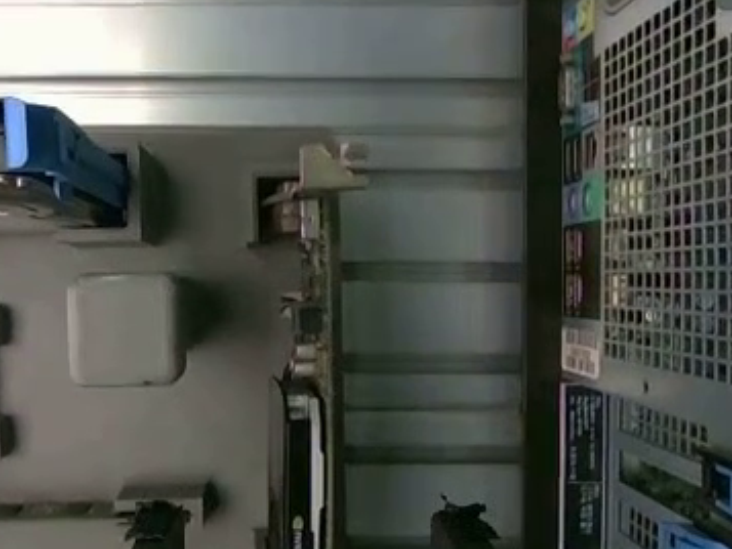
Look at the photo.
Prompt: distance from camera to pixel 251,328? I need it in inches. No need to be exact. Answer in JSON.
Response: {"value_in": 14}

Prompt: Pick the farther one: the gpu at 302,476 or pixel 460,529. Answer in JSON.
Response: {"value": "gpu at 302,476"}

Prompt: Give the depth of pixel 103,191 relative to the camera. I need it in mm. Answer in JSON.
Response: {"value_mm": 266}

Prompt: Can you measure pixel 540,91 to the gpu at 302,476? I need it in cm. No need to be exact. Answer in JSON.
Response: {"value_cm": 19}

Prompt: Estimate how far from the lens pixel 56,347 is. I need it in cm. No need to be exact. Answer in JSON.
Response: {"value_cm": 33}

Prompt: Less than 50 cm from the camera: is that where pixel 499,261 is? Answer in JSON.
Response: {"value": true}

